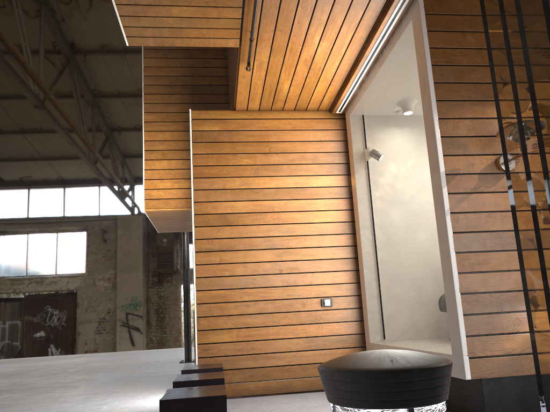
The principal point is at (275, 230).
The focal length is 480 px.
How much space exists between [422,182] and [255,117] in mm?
1976

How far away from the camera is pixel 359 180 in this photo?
5.12 meters

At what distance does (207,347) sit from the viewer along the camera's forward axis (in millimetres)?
4788

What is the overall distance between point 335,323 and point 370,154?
181cm

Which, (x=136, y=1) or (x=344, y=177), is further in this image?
(x=344, y=177)

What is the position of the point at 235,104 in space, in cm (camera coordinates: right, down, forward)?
(-43, -137, 519)

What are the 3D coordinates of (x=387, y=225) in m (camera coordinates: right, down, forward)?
(1.20, -0.04, 5.07)

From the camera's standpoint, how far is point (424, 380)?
2.81ft

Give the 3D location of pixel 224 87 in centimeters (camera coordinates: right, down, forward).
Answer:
(-70, -197, 660)

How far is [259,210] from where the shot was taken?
201 inches

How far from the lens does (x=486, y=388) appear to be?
10.3 ft

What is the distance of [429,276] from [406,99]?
186cm

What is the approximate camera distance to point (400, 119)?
17.5 feet

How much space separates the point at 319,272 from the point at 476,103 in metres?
2.38

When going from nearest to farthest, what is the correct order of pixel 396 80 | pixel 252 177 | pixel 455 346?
pixel 455 346, pixel 396 80, pixel 252 177

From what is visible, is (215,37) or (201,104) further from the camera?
(201,104)

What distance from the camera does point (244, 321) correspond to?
4.88m

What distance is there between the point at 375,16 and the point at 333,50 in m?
0.54

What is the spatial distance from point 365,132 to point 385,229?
1.10 meters

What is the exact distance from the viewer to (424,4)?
3.44m

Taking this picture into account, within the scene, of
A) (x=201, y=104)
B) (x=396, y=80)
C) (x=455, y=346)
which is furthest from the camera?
(x=201, y=104)

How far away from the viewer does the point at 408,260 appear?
502 cm

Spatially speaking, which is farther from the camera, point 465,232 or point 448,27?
point 448,27
